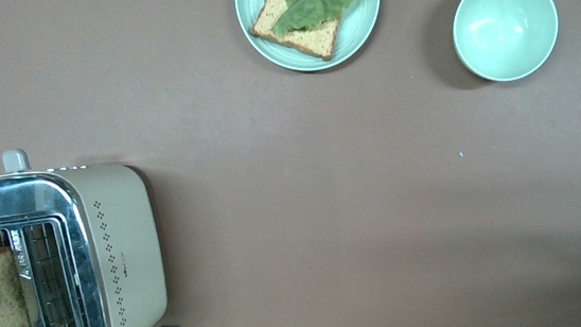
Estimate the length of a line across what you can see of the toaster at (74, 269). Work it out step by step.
True size ≈ 18.1 cm
Endpoints: (18, 269), (162, 269)
Size in pixels = 162 - 18 = 144 px
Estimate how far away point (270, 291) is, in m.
0.63
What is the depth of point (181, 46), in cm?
58.8
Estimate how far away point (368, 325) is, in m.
0.64
